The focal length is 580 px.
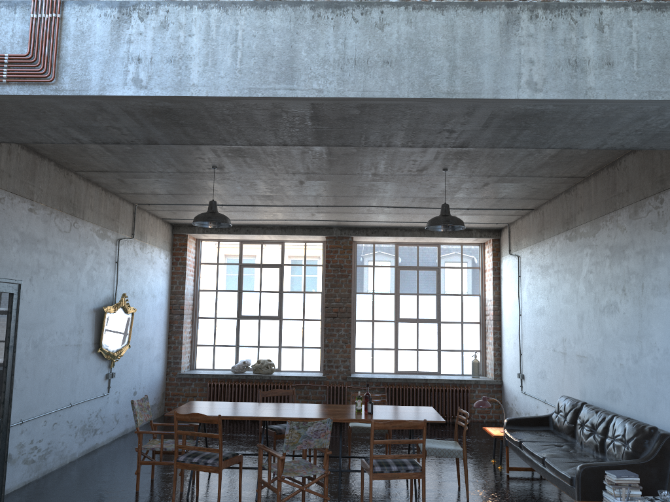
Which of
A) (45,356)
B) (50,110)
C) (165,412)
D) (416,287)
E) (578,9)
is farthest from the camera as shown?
(416,287)

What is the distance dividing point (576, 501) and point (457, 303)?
7757mm

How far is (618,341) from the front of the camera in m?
6.62

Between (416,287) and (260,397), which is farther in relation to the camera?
(416,287)

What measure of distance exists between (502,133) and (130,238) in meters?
7.22

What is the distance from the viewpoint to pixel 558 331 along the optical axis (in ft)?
28.0

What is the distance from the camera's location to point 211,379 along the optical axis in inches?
466

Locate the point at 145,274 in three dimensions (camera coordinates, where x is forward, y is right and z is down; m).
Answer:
(10.59, -3.46, 0.44)

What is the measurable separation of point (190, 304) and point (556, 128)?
9701 millimetres

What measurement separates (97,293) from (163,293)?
303 cm

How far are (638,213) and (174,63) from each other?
4.99 meters

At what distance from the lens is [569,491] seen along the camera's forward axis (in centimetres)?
546

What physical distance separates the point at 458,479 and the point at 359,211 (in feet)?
16.1

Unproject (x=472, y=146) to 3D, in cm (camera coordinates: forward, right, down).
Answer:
(479, 114, -87)

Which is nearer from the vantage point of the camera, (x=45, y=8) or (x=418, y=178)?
(x=45, y=8)

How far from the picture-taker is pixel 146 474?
7.27 metres

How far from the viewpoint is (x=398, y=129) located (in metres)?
4.40

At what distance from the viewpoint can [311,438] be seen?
18.7 ft

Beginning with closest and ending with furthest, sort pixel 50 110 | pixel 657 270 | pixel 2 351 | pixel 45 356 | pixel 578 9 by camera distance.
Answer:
pixel 578 9, pixel 50 110, pixel 2 351, pixel 657 270, pixel 45 356

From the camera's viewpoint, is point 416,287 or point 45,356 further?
point 416,287

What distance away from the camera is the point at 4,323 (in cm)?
535

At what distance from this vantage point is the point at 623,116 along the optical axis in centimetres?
405

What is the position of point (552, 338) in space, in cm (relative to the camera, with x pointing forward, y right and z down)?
(879, 329, 132)
